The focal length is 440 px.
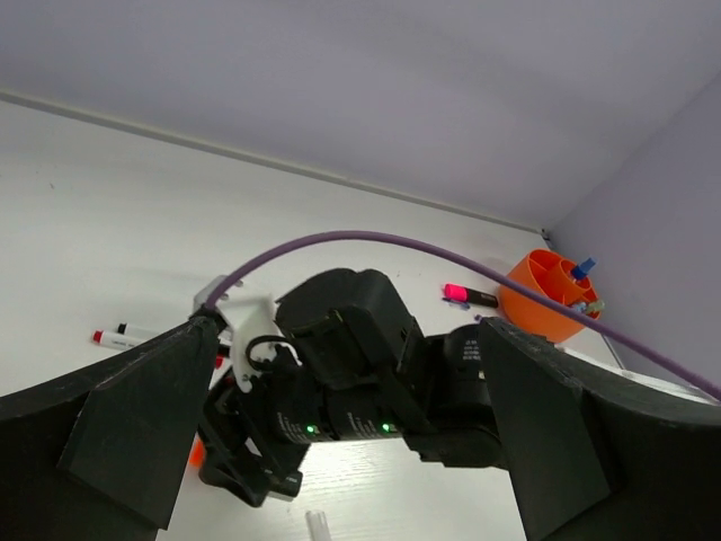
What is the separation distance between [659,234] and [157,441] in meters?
0.97

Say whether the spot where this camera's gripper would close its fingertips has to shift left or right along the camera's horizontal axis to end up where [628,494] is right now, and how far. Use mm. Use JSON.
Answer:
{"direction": "right", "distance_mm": 47}

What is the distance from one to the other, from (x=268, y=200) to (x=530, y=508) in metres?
0.60

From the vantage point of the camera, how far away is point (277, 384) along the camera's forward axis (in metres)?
0.32

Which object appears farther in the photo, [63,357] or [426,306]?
[426,306]

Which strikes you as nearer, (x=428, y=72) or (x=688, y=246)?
(x=428, y=72)

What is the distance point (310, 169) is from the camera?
773mm

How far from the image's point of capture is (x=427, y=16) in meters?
0.62

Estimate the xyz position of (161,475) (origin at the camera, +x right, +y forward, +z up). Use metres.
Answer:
(-0.051, 0.111, -0.050)

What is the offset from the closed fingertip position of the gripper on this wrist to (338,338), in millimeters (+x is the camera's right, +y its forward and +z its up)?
(-8, 99, -18)

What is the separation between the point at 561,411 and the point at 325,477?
1.294ft

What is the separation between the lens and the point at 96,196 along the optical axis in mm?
522

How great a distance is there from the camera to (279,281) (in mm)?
569

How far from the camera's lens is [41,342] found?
1.295 ft

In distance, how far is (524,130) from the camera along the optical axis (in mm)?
813

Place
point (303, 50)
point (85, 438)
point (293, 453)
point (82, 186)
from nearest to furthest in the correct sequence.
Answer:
point (85, 438)
point (293, 453)
point (82, 186)
point (303, 50)

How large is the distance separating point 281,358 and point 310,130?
0.50 meters

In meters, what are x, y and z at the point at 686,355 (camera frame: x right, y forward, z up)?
(0.574, 0.775, -0.139)

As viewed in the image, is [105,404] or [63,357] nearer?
[105,404]

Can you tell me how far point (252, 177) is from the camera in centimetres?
67.4

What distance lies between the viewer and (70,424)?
77 millimetres

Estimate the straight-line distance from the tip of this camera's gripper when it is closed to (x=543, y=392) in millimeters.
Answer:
69

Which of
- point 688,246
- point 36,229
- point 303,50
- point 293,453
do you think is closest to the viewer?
point 293,453

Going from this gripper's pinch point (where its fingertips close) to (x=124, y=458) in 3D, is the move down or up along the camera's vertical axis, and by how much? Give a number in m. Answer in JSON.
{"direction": "down", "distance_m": 0.023}

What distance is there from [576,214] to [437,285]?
50.3 cm

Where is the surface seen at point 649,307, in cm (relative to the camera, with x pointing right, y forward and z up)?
(55.1, 84.2, -5.8)

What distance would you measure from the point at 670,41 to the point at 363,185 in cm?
56.6
